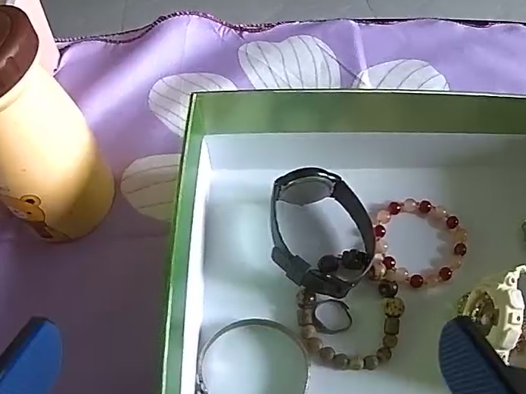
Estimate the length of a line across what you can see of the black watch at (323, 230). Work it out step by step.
Actual size ≈ 6.8 cm
Edges: (323, 169), (323, 294)
Size in the image = 294 − 169 = 125 px
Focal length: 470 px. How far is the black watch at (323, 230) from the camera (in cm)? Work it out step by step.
Distance from the camera = focal length × actual size / size in the image = 470 × 6.8 / 125 = 25.6 cm
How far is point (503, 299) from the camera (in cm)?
19.7
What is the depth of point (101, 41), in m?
0.374
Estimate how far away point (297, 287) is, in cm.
25.2
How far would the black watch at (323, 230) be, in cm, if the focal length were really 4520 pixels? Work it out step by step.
Distance from the camera = focal length × actual size / size in the image = 4520 × 6.8 / 125 = 245.9 cm
